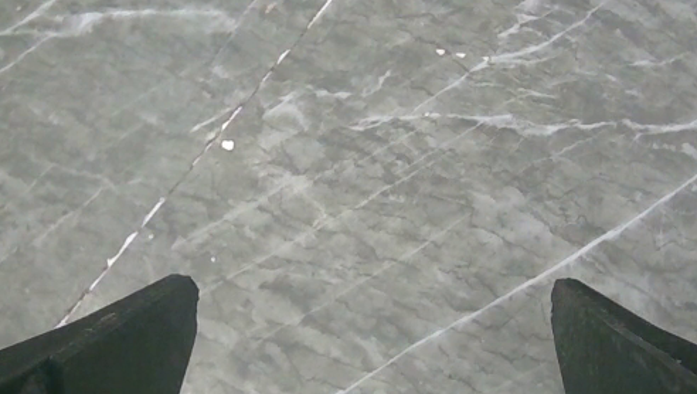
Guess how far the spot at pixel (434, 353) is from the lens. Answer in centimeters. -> 28.2cm
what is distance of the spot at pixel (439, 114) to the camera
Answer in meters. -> 0.312m
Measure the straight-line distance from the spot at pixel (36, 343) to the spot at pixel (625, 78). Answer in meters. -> 0.284m
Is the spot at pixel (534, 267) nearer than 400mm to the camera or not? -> yes
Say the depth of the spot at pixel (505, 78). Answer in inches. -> 12.2in
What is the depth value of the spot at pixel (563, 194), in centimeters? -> 28.9cm
